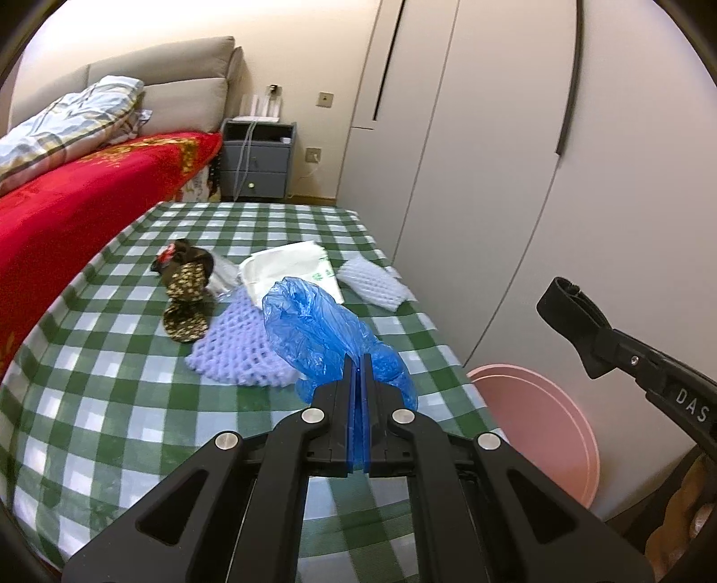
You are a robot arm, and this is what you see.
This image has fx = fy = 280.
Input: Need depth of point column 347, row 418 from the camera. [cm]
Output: 7.9 cm
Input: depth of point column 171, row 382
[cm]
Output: 18.5 cm
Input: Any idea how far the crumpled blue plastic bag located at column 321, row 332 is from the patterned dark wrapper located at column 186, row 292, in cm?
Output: 17.5 cm
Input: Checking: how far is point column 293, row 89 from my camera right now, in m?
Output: 1.186 m
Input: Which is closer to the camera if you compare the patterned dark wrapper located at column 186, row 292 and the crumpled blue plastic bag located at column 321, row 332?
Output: the crumpled blue plastic bag
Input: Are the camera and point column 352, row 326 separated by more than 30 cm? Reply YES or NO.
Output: NO
